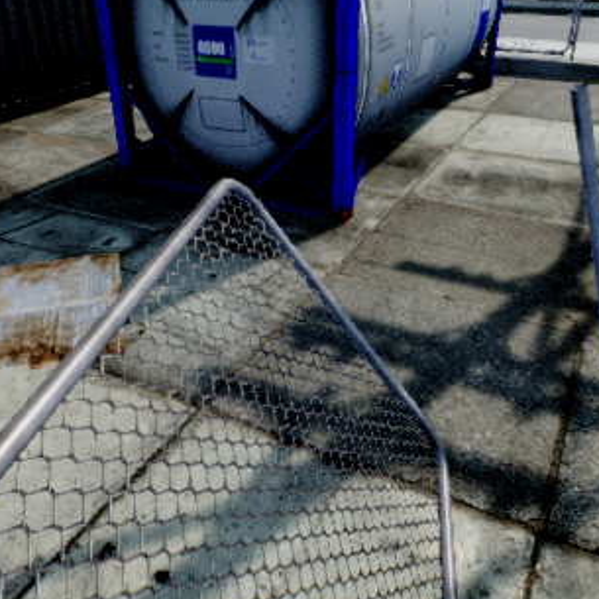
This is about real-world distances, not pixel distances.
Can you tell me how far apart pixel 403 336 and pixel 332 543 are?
1860mm

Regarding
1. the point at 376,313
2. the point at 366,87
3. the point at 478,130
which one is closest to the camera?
the point at 376,313

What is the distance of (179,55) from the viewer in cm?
634

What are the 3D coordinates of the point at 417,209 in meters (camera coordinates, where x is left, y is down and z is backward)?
(-1.27, -0.99, -6.70)

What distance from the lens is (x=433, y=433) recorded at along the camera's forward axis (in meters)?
3.69

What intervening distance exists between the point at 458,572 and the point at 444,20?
7111 mm

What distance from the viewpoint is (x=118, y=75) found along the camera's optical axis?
688cm

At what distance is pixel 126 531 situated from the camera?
326 centimetres

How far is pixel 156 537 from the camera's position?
3.23m

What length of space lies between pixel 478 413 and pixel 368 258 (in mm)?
2132

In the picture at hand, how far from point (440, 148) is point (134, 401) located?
5.96 meters

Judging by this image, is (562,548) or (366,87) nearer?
(562,548)

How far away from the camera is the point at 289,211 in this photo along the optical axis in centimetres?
665

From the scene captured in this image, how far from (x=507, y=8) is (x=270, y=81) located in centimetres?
2055

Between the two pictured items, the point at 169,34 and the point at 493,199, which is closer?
the point at 169,34

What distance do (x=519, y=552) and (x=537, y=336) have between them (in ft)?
6.35

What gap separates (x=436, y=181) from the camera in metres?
7.39

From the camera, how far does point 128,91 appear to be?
273 inches

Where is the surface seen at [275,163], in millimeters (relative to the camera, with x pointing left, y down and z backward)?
(248, -1464, -6630)

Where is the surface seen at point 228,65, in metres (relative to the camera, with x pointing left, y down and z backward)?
(0.70, -2.35, -6.13)

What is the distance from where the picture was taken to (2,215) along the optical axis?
664cm

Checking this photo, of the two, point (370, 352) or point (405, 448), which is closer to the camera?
point (370, 352)

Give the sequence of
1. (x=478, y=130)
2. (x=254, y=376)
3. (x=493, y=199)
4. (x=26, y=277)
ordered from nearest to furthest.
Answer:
(x=254, y=376) < (x=26, y=277) < (x=493, y=199) < (x=478, y=130)
